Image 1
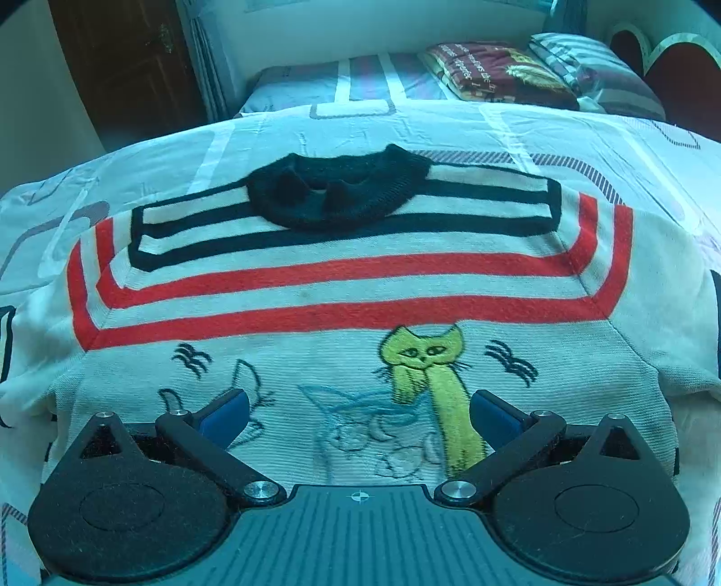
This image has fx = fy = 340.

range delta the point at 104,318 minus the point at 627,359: 4.5 cm.
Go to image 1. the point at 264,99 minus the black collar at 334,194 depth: 82.2 cm.
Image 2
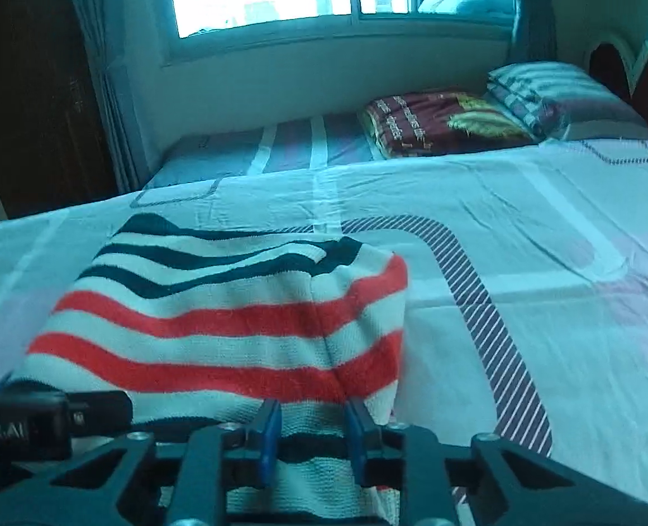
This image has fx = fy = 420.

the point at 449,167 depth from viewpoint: 43.9 cm.
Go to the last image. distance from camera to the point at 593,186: 37.5 cm.
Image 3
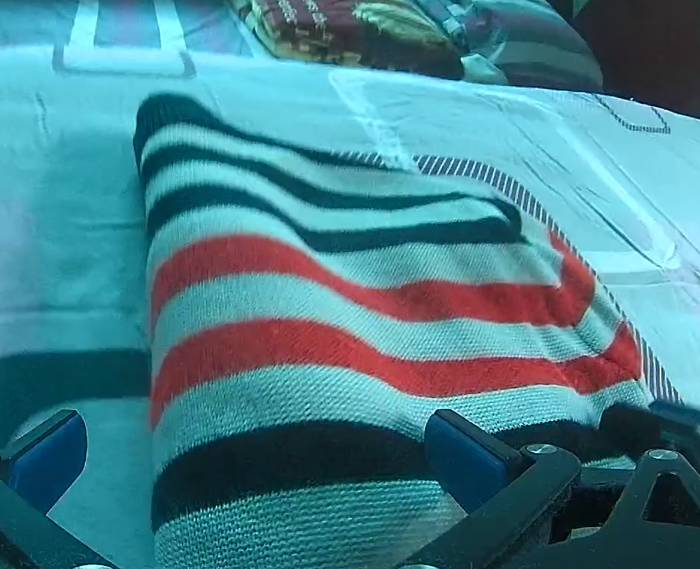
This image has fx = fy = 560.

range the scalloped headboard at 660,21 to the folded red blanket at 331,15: 105.2 cm.
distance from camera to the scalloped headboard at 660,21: 136.9 cm.
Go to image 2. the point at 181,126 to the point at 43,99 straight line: 78.5 cm.
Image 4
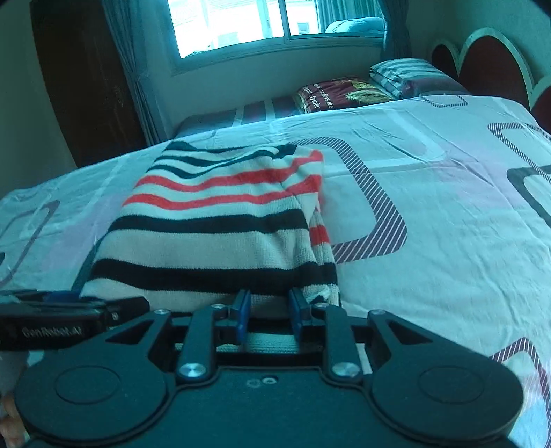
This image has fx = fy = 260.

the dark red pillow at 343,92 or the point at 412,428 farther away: The dark red pillow at 343,92.
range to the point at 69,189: 45.2 cm.
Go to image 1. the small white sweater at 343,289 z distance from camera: 21.0 cm.
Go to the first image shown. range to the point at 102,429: 7.3 cm.
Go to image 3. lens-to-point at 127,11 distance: 117.2 cm.
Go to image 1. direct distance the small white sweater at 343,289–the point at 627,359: 19.1 cm.
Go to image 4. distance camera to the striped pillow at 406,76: 118.2 cm.
